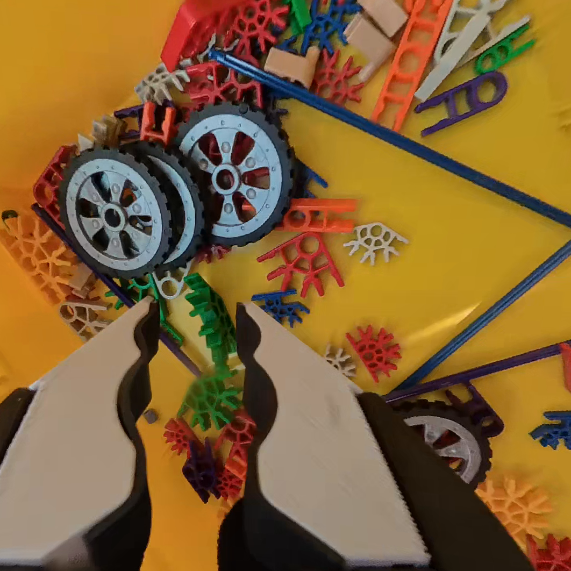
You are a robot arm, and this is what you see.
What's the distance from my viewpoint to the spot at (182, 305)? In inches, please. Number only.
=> 6.9
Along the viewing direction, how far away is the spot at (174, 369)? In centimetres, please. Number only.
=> 18.2
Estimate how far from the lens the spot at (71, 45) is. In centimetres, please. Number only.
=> 11.5
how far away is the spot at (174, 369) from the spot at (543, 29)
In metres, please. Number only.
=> 0.161
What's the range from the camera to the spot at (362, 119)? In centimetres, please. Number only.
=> 14.9
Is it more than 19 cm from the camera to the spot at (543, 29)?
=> no
